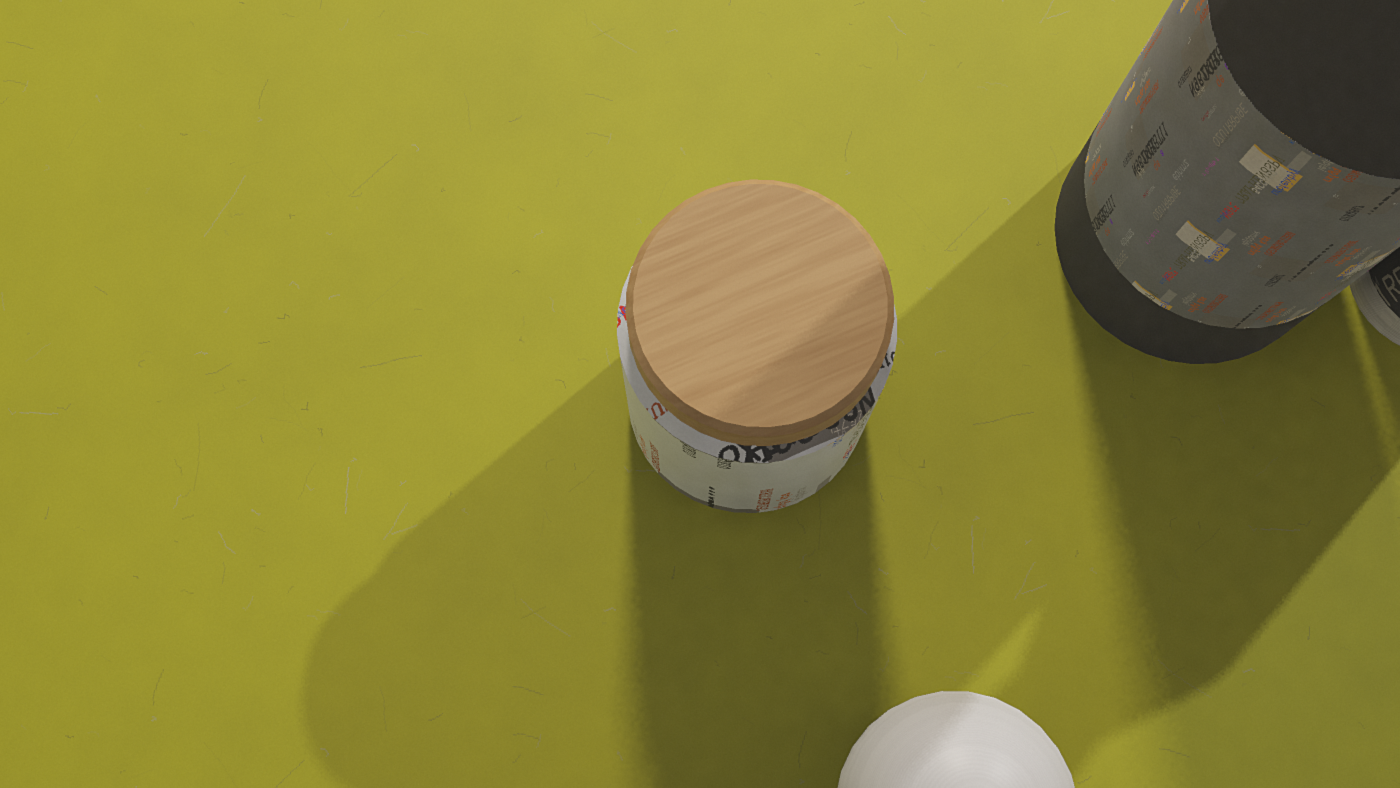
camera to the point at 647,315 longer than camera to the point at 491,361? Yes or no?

no

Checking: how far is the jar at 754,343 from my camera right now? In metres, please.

~0.393m

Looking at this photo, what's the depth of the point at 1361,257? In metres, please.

~0.402m

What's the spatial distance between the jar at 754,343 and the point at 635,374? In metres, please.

~0.036m

